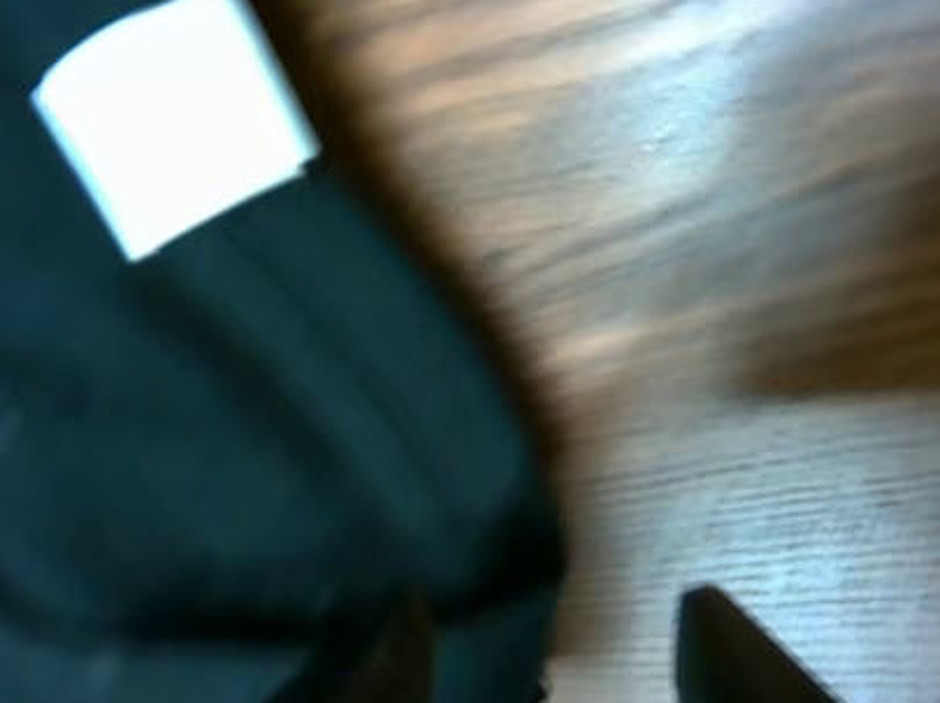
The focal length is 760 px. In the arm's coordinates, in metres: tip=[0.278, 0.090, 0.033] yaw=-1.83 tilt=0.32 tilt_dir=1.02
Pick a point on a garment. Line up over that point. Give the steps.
Garment: at (177, 451)
Going straight down, the gripper lands at: (622, 471)
Error right in the image: about -0.096 m
Error up in the image: about -0.010 m (measured parallel to the ground, though from here the point appears above the landing spot)
Image right, in the arm's axes = (cos(yaw), sin(yaw)) = (cos(-1.83), sin(-1.83)) = (-0.256, -0.967)
Image up, in the arm's axes = (-sin(yaw), cos(yaw)) = (0.967, -0.256)
Move = error right * image right + error up * image up = -0.096 * (-0.256, -0.967) + (-0.010) * (0.967, -0.256) = (0.015, 0.095) m
New position = tip + move = (0.278, 0.090) + (0.015, 0.095) = (0.293, 0.185) m
Length of the move = sqrt(0.015^2 + 0.095^2) = 0.096 m
Lined up before moving (within 0.02 m)? 0.096 >= 0.02, so no
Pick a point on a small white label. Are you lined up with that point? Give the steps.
Small white label: at (168, 107)
Going straight down, the gripper lands at: (622, 471)
Error right in the image: about -0.082 m
Error up in the image: about 0.061 m
Image right, in the arm's axes = (cos(yaw), sin(yaw)) = (cos(-1.83), sin(-1.83)) = (-0.256, -0.967)
Image up, in the arm's axes = (-sin(yaw), cos(yaw)) = (0.967, -0.256)
Move = error right * image right + error up * image up = -0.082 * (-0.256, -0.967) + 0.061 * (0.967, -0.256) = (0.080, 0.064) m
New position = tip + move = (0.278, 0.090) + (0.080, 0.064) = (0.358, 0.154) m
Length of the move = sqrt(0.080^2 + 0.064^2) = 0.102 m
Lined up (within 0.02 m)? 0.102 >= 0.02, so no
